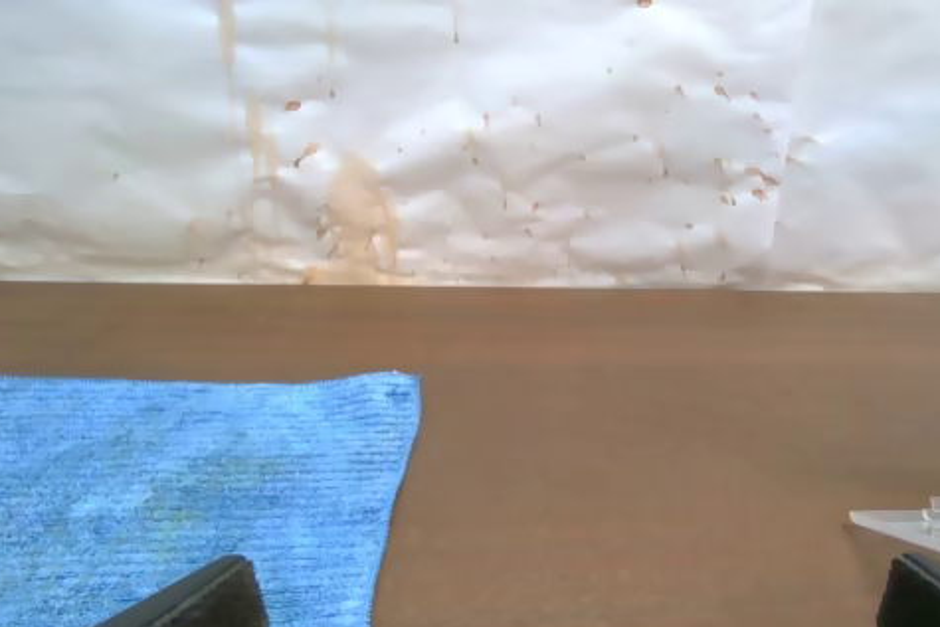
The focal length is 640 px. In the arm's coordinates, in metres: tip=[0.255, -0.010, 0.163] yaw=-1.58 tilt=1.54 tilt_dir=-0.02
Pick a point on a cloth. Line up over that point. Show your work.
Cloth: pixel (115, 481)
Where the gripper would land: below the picture
Error right in the picture ≈ -0.242 m
Error up in the picture ≈ 0.189 m
Picture right, in the arm's axes = (cos(yaw), sin(yaw)) = (cos(-1.58), sin(-1.58)) = (-0.009, -1.000)
Picture up, in the arm's axes = (-sin(yaw), cos(yaw)) = (1.000, -0.009)
Move = error right × picture right + error up × picture up = -0.242 × (-0.009, -1.000) + 0.189 × (1.000, -0.009) = (0.191, 0.240) m
New position = tip + move = (0.255, -0.010) + (0.191, 0.240) = (0.446, 0.230) m
Distance to move = √(0.191² + 0.240²) = 0.307 m
Already lined up (within 0.02 m)? 0.307 ≥ 0.02, so no
